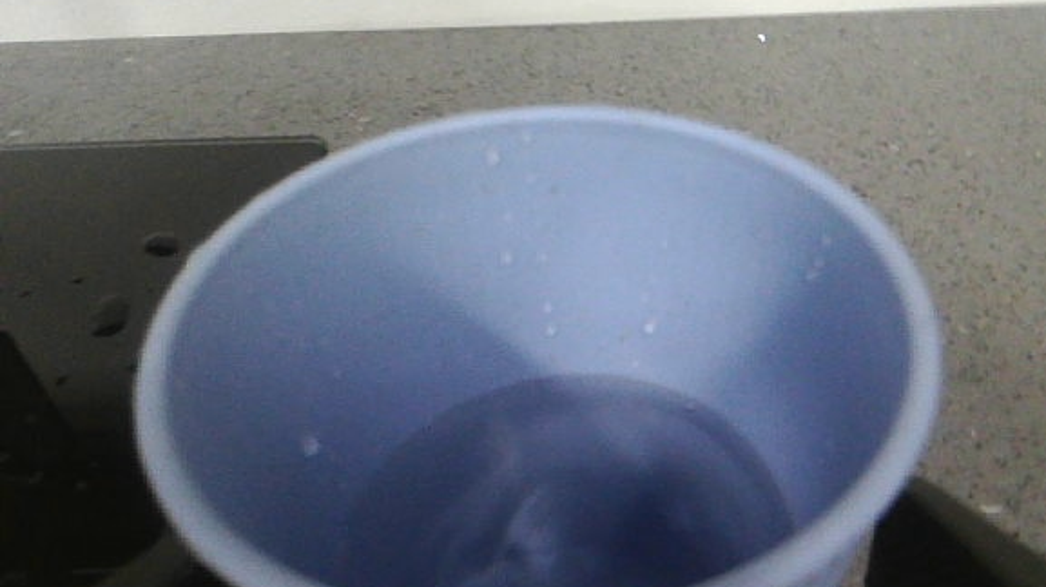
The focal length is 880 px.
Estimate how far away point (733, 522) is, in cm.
13.4
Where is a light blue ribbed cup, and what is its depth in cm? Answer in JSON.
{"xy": [368, 298], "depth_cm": 12.9}
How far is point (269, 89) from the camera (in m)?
0.38
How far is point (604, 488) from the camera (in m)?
0.14
